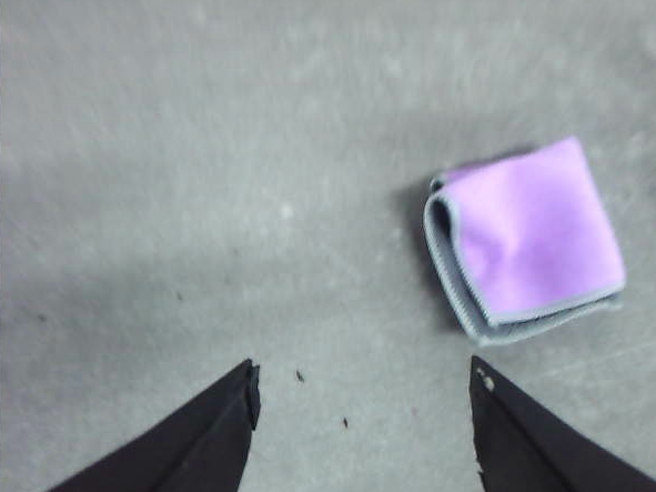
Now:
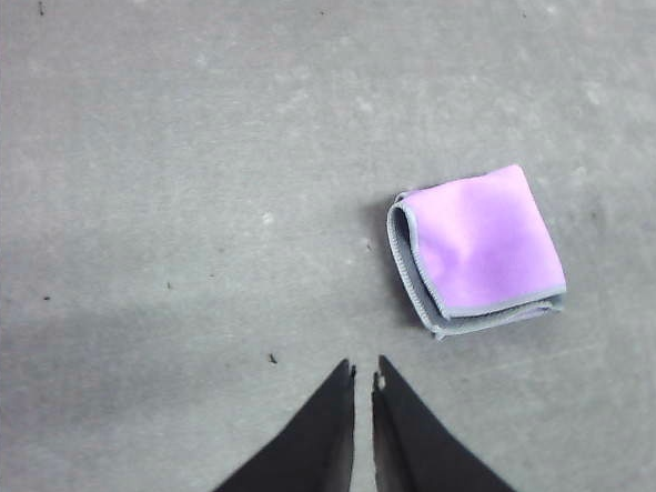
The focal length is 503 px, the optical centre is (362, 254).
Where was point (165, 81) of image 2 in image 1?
[159, 44]
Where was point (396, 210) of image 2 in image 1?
[436, 203]
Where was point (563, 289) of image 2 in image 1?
[623, 285]
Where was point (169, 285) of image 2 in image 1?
[179, 296]
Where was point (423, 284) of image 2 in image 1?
[465, 286]
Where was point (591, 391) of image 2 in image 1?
[647, 395]
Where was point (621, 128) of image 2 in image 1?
out of view
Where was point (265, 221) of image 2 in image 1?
[284, 214]
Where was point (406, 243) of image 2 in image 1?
[446, 238]
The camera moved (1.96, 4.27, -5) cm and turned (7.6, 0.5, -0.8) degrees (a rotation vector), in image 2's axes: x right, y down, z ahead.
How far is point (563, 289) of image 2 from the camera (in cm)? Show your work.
In image 1: (623, 285)
Lens distortion: small
Without the rotation = (623, 285) rotated by (-7.6, -0.5, 0.8) degrees = (621, 356)
Parallax in y = 356 - 289 = 67 px
Pixels from centre = 356 - 254 = 102 px
Depth = (focal length × move down - pixels from centre × move ahead) / parallax = (503 × 4.27 - 102 × (-5)) / 67 = (2147.81 - (-510)) / 67 = 2657.81 / 67 = 39.7 cm
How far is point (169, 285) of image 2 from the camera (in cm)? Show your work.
In image 1: (179, 296)
Lens distortion: small
Without the rotation = (179, 296) rotated by (-7.6, -0.5, 0.8) degrees = (169, 362)
Parallax in y = 362 - 285 = 77 px
Pixels from centre = 362 - 254 = 108 px
Depth = (focal length × move down - pixels from centre × move ahead) / parallax = (503 × 4.27 - 108 × (-5)) / 77 = (2147.81 - (-540)) / 77 = 2687.81 / 77 = 34.9 cm
